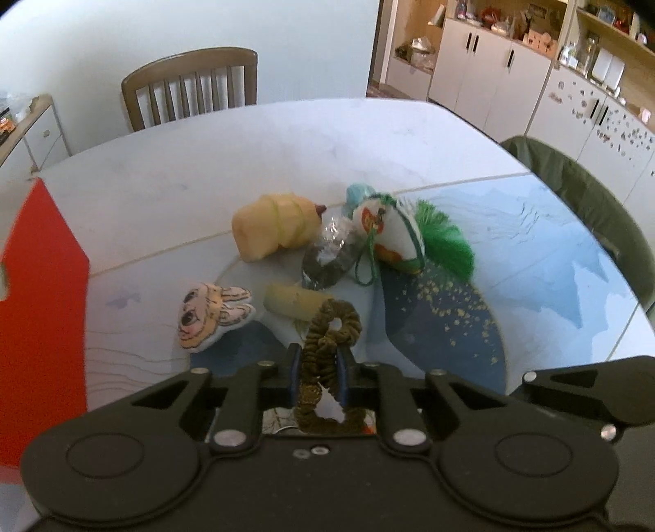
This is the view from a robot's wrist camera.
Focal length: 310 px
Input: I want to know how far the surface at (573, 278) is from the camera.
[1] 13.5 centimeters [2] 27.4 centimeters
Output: 2
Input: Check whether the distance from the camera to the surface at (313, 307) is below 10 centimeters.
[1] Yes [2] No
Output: 2
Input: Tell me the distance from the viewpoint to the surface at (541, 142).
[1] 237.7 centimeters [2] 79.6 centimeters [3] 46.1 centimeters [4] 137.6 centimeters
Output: 3
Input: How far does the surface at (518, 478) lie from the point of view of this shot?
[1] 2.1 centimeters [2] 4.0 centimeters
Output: 2
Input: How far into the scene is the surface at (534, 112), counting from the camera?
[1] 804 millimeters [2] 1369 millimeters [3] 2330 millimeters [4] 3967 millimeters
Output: 2
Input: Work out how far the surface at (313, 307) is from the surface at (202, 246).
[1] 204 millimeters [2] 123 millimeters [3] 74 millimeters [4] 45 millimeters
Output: 2
